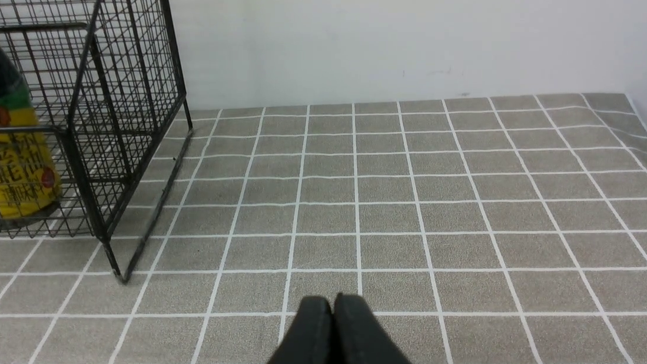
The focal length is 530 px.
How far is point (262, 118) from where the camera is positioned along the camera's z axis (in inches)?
22.84

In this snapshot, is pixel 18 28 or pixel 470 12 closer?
pixel 18 28

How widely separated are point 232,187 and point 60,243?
0.14 metres

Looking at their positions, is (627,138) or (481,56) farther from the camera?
(481,56)

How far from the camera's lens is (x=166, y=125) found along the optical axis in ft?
1.58

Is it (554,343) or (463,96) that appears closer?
(554,343)

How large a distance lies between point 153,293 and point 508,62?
1.399 ft

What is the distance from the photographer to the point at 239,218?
424mm

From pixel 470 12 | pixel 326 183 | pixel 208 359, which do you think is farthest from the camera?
pixel 470 12

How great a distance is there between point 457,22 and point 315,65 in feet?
0.49

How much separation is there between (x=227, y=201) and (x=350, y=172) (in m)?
0.11

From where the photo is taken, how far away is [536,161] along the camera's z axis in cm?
47.7

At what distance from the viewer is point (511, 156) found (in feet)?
1.59

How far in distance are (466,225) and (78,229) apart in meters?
0.30

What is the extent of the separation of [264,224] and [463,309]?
0.16 metres

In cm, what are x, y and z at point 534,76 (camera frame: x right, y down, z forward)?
(22.5, -11.2, 58.0)

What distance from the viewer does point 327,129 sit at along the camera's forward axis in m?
0.55

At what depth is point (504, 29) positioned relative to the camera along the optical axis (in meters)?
0.55

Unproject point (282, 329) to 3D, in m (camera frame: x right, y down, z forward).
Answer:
(-0.025, 0.090, 0.323)

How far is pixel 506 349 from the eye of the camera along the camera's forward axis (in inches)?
11.94

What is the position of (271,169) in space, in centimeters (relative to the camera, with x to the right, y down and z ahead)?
(-4.8, -1.1, 48.5)

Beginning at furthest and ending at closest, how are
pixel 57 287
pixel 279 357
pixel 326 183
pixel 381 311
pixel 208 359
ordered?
1. pixel 326 183
2. pixel 57 287
3. pixel 381 311
4. pixel 208 359
5. pixel 279 357

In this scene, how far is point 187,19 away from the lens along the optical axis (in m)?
0.54
